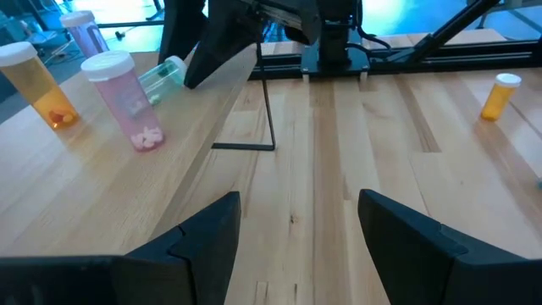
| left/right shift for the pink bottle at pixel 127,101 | Left 0.099 m |
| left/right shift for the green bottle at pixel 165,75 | Left 0.102 m |
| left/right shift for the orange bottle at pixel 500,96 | Right 0.299 m |
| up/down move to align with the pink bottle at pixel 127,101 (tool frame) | Up 0.030 m |
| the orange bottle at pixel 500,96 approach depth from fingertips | 0.281 m |
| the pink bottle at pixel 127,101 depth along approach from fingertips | 0.069 m |
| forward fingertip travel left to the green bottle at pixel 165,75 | 0.142 m |
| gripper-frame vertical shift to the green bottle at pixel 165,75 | Up 0.040 m |
